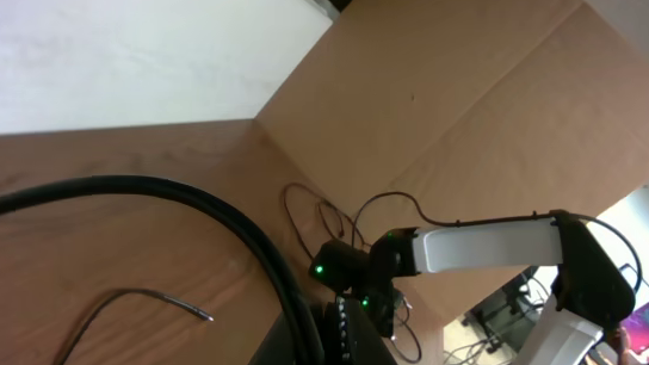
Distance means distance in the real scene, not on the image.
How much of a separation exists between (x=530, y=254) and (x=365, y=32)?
72.1 cm

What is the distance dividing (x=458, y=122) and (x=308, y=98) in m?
0.405

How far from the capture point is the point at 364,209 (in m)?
1.097

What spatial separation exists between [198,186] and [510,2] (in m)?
0.794

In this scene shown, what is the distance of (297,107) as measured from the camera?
3.597 ft

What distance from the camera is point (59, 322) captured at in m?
0.379

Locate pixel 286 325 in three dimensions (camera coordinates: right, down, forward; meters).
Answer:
(-0.007, 0.028, 0.077)

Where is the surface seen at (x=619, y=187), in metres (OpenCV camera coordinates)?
(0.683, 0.012, 0.888)

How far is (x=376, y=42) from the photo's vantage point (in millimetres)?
990

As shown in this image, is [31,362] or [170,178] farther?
[170,178]

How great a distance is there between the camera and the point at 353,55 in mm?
1016

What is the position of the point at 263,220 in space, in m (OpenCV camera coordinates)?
(-0.126, 0.077, 0.796)

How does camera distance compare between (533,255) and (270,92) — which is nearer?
(533,255)

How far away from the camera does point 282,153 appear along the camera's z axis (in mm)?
1125

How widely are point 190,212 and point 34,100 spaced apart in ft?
0.870

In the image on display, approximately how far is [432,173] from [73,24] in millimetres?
827

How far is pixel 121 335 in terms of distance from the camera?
415 millimetres

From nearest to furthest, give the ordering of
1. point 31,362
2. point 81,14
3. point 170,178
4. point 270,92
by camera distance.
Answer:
point 31,362 → point 81,14 → point 170,178 → point 270,92

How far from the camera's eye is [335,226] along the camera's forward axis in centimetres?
103.2

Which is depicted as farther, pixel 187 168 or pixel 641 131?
pixel 641 131

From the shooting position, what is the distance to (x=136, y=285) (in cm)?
47.3

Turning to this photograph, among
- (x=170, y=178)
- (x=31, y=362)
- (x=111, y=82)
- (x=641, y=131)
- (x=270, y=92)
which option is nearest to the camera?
(x=31, y=362)

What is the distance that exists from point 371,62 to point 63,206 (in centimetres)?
77.0
